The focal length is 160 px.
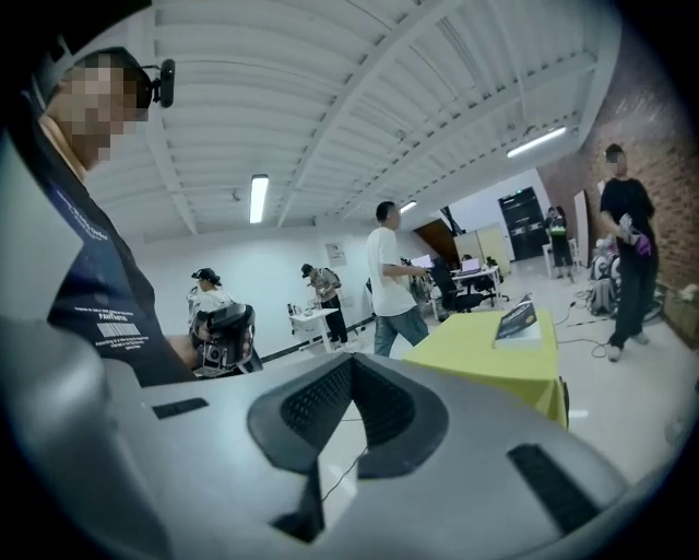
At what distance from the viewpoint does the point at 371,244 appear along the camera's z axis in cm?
132.1

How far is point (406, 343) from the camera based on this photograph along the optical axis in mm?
2382

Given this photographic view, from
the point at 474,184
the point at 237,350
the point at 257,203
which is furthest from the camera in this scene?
the point at 474,184

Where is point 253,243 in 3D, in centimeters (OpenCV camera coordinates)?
(-209.2, -68.4, 319.6)

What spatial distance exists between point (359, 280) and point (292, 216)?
7.633 ft

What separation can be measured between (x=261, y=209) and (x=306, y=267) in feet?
4.112

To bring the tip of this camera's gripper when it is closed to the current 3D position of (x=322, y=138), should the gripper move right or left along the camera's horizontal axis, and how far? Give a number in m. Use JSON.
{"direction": "left", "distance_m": 0.313}

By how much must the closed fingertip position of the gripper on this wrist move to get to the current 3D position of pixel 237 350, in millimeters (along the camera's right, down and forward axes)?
(-210, 90, 155)

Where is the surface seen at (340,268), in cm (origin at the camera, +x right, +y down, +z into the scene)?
(-28.1, -16.8, 403.2)

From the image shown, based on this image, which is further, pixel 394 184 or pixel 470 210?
pixel 470 210

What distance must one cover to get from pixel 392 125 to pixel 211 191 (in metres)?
2.783

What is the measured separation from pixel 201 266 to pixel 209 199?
1322 mm

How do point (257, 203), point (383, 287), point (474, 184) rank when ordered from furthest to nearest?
point (474, 184) → point (257, 203) → point (383, 287)

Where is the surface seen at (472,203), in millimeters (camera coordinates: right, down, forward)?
(5917, -3496, 6649)

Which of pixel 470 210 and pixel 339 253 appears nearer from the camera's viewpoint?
pixel 339 253

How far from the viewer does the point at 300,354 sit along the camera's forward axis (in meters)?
3.019

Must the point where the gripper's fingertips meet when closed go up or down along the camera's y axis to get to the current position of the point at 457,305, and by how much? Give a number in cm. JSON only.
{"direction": "down", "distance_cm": 37.8}

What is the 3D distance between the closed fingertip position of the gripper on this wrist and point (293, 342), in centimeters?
365.0

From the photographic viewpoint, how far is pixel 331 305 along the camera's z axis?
307.4 cm

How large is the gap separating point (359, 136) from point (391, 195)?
218.4 centimetres

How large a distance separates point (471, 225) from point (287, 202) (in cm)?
815.1

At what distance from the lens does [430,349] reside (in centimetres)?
69.3

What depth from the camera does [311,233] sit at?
393.8 centimetres

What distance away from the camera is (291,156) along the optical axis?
1.883 meters

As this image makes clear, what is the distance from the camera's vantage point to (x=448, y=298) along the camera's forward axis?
2.213 meters

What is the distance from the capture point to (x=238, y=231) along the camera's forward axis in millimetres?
3062
